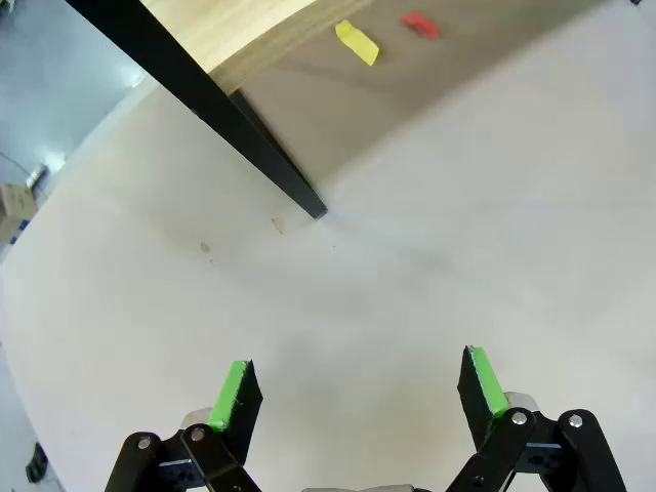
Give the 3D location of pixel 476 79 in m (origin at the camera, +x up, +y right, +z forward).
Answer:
(0.133, 0.113, 0.249)

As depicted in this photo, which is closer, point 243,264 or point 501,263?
point 501,263

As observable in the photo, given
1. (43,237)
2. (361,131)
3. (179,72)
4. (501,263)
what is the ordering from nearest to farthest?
(179,72) → (501,263) → (361,131) → (43,237)

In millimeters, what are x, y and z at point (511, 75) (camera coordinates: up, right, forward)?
(138, 143, 243)

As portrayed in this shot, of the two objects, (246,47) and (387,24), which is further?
(387,24)

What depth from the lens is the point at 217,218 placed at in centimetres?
27.3

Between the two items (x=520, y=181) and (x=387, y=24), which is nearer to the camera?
(x=520, y=181)

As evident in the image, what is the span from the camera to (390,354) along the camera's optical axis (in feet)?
0.771

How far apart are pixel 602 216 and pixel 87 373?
44.9 cm

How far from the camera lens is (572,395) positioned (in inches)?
8.06

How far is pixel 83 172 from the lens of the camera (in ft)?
1.025

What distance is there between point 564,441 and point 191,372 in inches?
9.94

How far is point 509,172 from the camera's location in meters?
0.235

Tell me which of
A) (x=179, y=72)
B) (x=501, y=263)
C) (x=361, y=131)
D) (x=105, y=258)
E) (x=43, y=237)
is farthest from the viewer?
(x=43, y=237)

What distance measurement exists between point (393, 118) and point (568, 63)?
0.165 metres

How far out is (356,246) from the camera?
24.9cm

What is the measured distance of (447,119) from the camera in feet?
0.816

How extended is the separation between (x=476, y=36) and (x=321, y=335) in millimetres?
266

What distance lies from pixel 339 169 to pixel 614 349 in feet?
0.791

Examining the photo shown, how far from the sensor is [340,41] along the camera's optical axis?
27.7 centimetres

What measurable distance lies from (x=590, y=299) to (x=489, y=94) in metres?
0.167

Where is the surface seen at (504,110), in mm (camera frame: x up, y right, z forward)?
(105, 131, 241)

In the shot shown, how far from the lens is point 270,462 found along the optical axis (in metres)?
0.239
